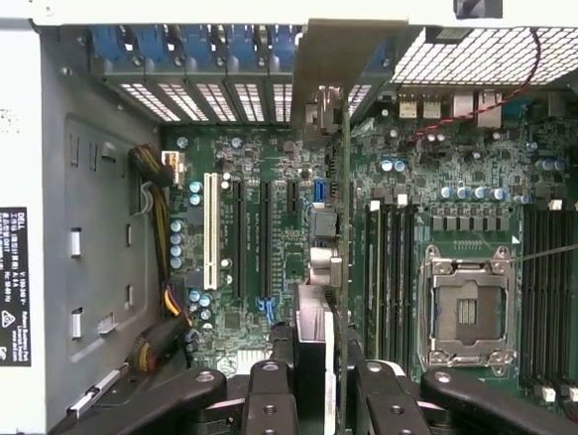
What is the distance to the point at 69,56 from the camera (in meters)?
0.174

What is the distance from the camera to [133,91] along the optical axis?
216mm

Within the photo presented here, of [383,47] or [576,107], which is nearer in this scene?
[383,47]

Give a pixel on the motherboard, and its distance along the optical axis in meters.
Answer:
(273, 239), 0.301 meters

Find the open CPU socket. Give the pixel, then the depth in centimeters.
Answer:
(468,310), 29.9 centimeters

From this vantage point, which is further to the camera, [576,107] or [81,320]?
[576,107]

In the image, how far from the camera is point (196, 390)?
96 mm

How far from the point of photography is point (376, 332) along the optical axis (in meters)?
0.299

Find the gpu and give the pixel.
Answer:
(345,228)

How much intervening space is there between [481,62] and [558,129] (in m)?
0.126

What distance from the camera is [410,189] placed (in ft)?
0.987

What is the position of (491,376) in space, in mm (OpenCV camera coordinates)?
(159, 125, 301)

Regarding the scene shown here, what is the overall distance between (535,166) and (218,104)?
24.5cm

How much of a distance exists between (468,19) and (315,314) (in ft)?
0.420

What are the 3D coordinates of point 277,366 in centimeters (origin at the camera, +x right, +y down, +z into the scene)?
(-0.3, 4.3, 11.2)

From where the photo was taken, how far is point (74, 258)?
0.593 ft

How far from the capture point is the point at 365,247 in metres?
0.299

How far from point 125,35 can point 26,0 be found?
4.1cm

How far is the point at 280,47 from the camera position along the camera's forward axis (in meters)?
0.181

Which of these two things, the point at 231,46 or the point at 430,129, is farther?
the point at 430,129
